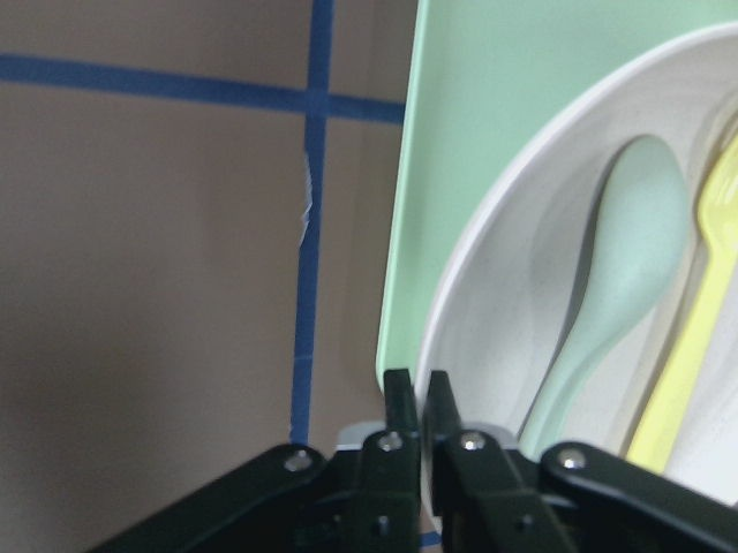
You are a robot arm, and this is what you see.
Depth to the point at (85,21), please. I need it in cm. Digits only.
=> 19.7
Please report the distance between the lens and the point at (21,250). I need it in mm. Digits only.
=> 206
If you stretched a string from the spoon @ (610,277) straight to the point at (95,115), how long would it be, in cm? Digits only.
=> 19.4
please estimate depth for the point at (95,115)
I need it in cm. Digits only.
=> 20.4
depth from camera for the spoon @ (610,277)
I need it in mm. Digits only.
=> 172
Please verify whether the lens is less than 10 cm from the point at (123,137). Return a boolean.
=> False
